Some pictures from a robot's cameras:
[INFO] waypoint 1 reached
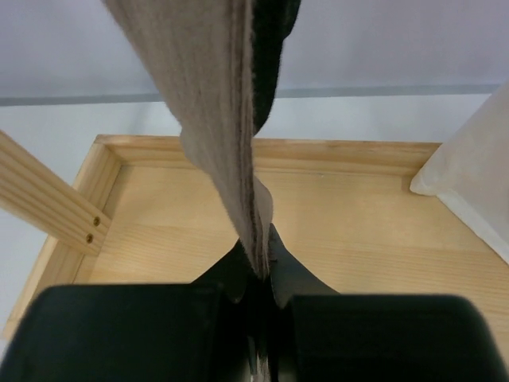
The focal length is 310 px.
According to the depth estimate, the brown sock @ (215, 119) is 6.1 cm from the camera.
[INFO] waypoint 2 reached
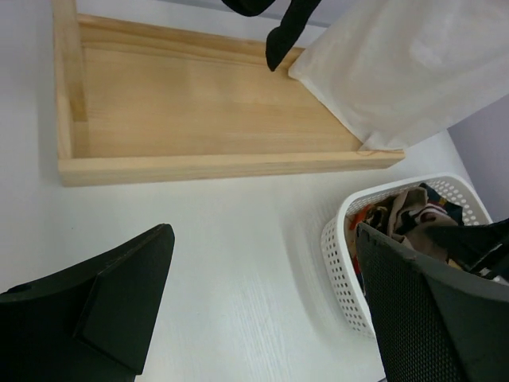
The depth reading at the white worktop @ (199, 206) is 44.8 cm.
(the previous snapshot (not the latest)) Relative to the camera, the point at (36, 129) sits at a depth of 49.1 cm.
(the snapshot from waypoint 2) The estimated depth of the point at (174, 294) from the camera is 39.2 cm.
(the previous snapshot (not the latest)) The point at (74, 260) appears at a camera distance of 34.0 cm.
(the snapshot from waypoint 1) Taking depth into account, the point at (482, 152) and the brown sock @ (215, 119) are 28.6 cm apart.
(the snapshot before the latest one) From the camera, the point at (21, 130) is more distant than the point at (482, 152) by 22.9 cm.
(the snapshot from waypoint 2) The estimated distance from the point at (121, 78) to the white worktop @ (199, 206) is 23.0 cm.
